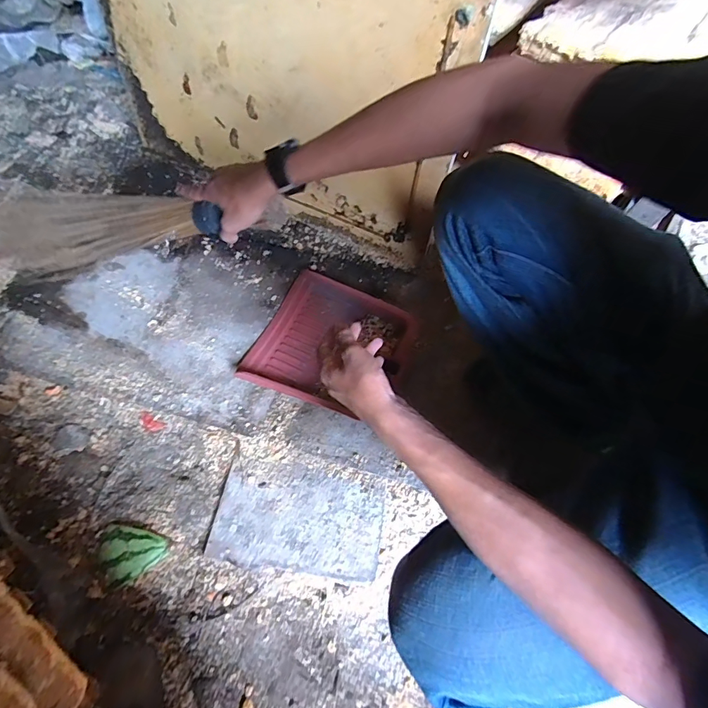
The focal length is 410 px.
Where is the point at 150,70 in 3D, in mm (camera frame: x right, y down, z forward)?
(-433, -603, 840)

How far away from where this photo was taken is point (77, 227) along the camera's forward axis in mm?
612

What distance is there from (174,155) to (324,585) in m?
1.005

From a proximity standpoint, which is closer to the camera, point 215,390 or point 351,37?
point 351,37

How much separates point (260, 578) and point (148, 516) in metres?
0.212

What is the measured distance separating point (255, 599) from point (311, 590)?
0.087 metres

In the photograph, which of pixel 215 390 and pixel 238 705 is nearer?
pixel 238 705

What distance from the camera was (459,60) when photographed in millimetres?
557

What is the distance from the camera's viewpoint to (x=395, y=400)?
1.227 feet

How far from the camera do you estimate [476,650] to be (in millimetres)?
294

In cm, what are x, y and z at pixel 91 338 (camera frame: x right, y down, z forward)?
(-54.2, -3.3, 81.6)

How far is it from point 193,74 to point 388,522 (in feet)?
3.039

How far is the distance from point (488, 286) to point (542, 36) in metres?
0.316

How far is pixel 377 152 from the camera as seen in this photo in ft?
1.302

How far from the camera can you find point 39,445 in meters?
0.727

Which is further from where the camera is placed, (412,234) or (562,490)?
(412,234)

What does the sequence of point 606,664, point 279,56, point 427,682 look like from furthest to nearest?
1. point 279,56
2. point 427,682
3. point 606,664

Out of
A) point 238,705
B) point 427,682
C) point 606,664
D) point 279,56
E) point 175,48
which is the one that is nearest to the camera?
point 606,664

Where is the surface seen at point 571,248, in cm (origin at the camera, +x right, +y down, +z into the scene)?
(21.4, -10.5, 41.2)

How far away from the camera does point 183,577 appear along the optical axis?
0.630 metres

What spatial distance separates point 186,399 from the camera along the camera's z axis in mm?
756

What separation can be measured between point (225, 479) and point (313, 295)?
0.391 meters

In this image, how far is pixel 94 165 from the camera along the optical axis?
104.4 cm
